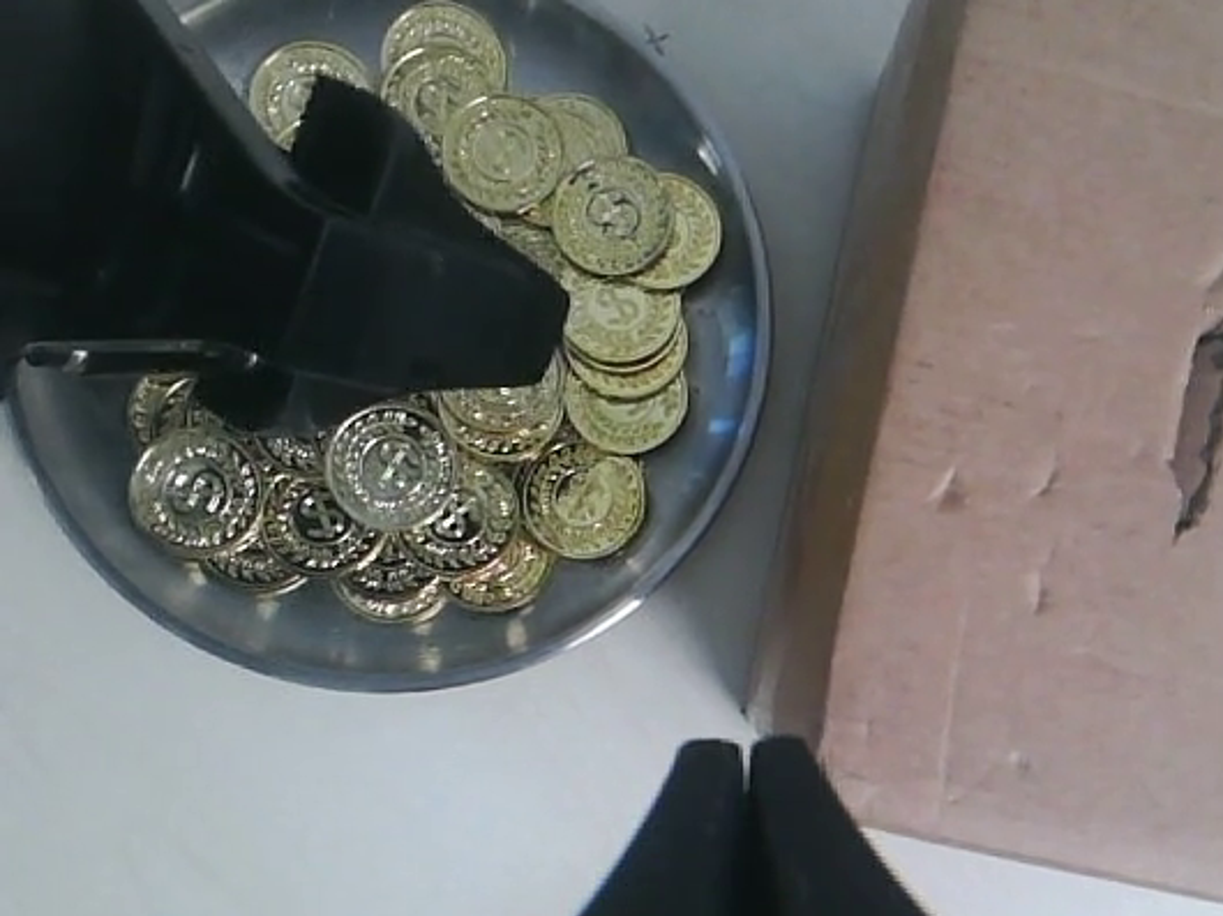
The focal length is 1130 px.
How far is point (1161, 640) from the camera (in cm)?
22.9
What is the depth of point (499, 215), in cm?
32.0
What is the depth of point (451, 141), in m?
0.317
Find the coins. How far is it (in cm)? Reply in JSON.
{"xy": [580, 347], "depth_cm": 31.5}
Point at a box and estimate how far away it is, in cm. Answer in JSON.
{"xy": [1154, 462], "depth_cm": 23.2}
